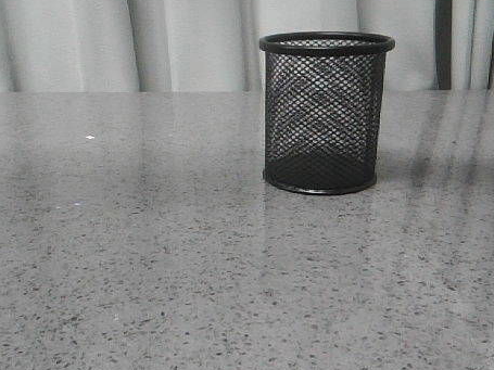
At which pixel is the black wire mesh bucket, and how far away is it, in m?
(324, 93), 0.332 m
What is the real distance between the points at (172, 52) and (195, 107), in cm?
7.3
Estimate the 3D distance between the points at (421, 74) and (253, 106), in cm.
22.8
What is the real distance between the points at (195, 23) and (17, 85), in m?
0.26
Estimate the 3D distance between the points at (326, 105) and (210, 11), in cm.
36.4
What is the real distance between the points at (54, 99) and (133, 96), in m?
0.12
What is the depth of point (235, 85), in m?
0.68
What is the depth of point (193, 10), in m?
0.64
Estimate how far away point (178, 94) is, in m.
0.68
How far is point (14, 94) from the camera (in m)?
0.69
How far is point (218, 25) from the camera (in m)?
0.65
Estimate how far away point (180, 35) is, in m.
0.65
